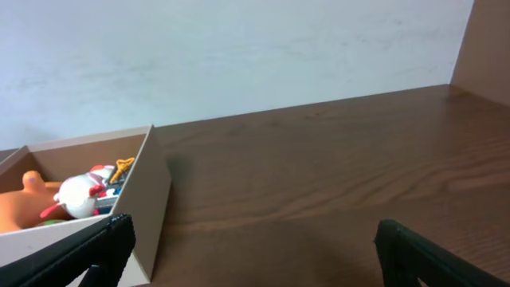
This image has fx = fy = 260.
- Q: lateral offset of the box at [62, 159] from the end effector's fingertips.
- Left: 28.0 centimetres
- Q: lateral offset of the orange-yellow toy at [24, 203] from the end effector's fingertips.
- Left: 25.0 centimetres
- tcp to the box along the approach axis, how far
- ~25.7 centimetres
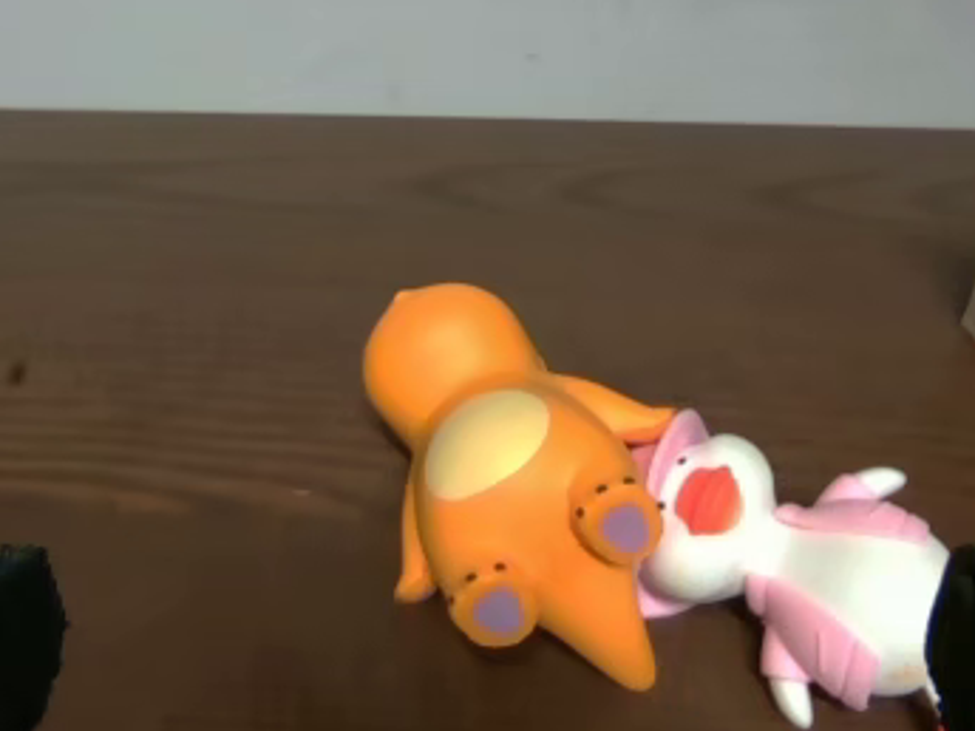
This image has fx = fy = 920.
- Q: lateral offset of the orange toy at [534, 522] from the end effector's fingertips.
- Right: 1.4 centimetres
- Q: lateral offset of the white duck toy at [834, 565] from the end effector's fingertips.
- Right: 9.9 centimetres
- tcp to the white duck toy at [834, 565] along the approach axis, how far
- ~12.3 centimetres
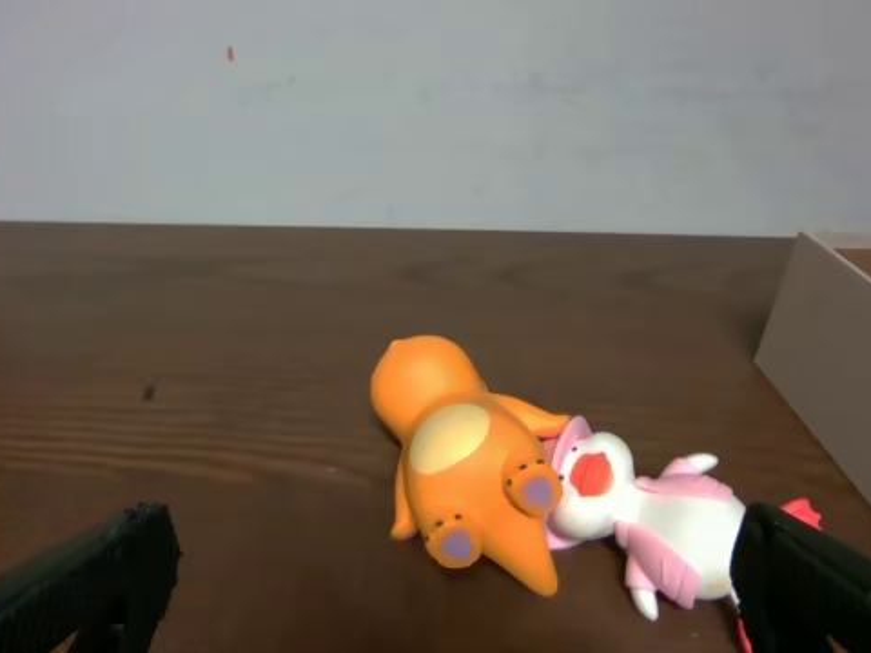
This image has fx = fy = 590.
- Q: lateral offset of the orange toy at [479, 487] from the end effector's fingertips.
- Right: 1.4 centimetres
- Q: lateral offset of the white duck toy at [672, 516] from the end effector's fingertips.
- Right: 9.9 centimetres
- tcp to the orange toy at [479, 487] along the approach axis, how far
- ~12.0 centimetres
